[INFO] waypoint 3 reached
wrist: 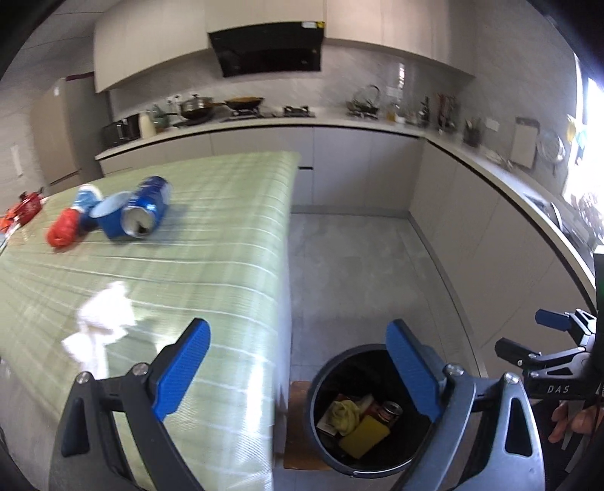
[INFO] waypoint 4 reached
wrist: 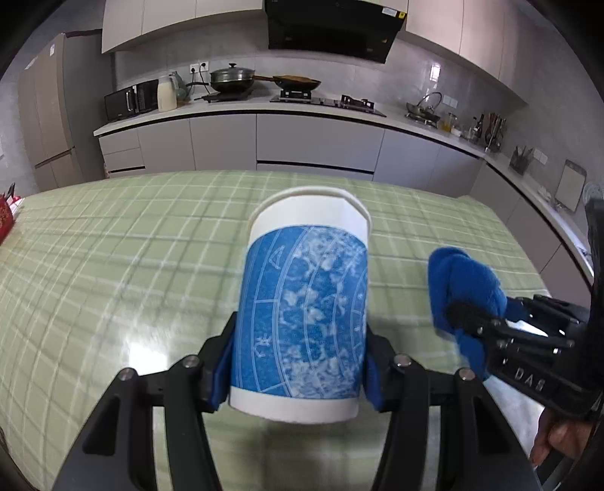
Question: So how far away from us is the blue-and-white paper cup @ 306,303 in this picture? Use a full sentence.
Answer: The camera is separated from the blue-and-white paper cup @ 306,303 by 7.9 cm.

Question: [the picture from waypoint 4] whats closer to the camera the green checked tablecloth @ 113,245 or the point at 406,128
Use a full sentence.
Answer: In the depth comparison of the green checked tablecloth @ 113,245 and the point at 406,128, the closer one is the green checked tablecloth @ 113,245.

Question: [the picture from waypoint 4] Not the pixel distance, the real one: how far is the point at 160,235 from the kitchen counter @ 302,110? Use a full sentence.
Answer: The point at 160,235 and the kitchen counter @ 302,110 are 123.9 cm apart.

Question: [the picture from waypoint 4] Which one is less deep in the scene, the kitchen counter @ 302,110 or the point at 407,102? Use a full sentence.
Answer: Weighing the kitchen counter @ 302,110 against the point at 407,102 for camera distance, the nearer is the kitchen counter @ 302,110.

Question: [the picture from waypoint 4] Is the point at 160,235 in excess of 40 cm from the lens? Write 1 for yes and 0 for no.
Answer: 0

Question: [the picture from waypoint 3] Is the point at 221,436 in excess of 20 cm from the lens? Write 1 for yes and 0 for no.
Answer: 0

